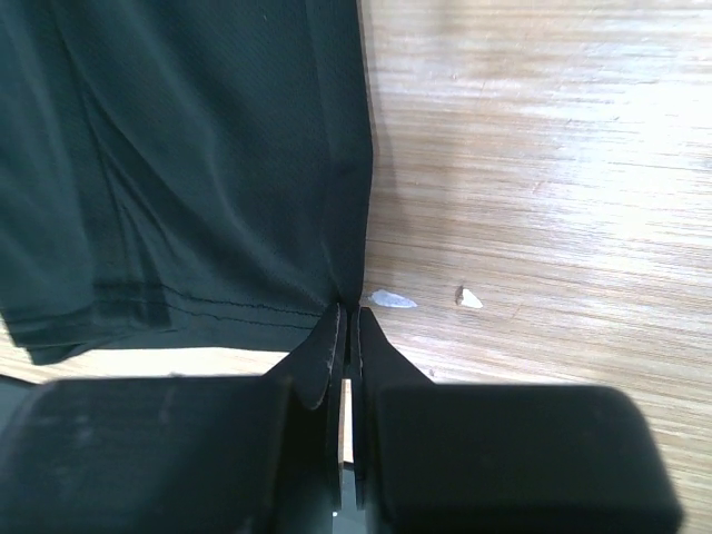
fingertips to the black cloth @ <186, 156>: 0.082 metres
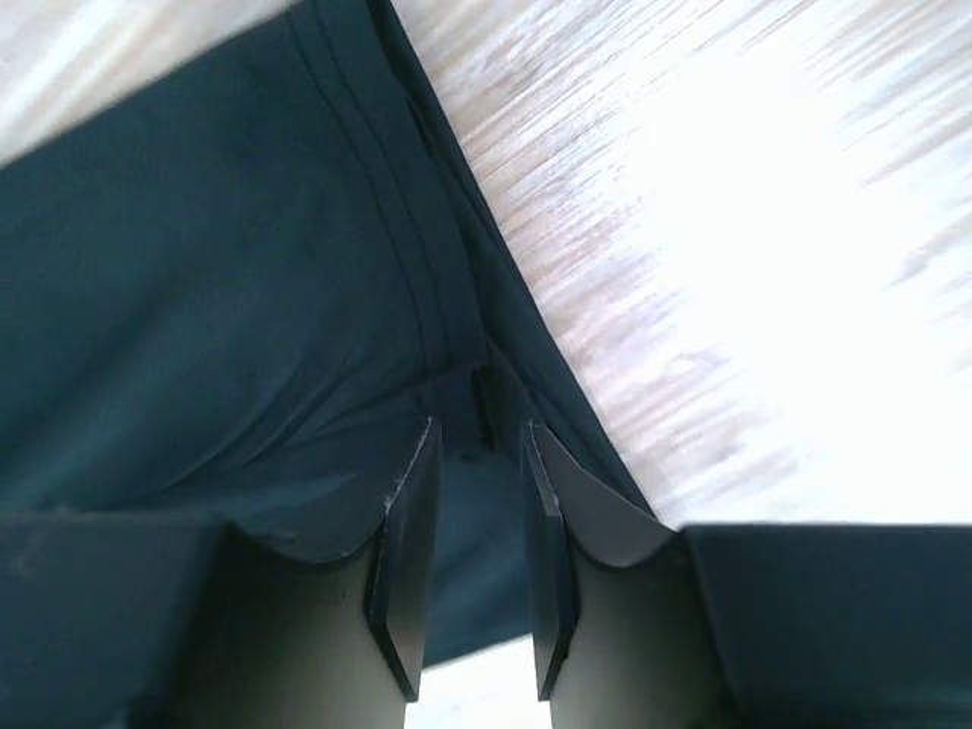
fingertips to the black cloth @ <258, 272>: 0.081 metres
